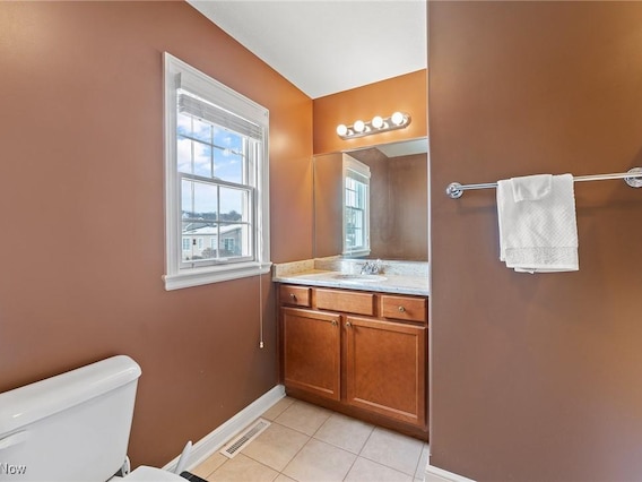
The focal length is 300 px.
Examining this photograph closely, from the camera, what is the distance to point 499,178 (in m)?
1.28

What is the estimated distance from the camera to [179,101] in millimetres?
1561

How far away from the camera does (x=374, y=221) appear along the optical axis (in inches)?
97.7

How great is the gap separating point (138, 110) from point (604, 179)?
6.38ft

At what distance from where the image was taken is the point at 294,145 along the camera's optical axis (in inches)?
96.7

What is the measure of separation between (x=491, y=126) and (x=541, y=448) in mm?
1370

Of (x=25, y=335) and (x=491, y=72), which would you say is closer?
(x=25, y=335)

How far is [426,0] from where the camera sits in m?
1.44

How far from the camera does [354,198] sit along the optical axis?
101 inches

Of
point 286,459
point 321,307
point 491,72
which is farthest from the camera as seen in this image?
point 321,307

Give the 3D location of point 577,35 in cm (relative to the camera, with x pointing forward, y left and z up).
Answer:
(115, -99, 79)

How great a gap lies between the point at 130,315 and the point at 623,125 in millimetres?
2122

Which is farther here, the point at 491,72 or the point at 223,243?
the point at 223,243

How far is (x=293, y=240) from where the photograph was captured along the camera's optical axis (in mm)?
2435

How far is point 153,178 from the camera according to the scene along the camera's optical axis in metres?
1.45

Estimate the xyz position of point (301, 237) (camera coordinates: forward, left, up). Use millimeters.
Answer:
(2532, 164, 33)

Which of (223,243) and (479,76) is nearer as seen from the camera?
(479,76)

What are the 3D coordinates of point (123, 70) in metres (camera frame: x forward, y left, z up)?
(1.33, 0.87, 0.75)

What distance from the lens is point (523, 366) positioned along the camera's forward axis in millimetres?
1259

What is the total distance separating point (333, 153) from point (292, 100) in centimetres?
54

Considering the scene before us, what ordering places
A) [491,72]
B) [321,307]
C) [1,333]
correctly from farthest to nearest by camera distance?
[321,307] → [491,72] → [1,333]

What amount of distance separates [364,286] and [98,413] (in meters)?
1.36

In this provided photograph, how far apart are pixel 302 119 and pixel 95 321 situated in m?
2.05
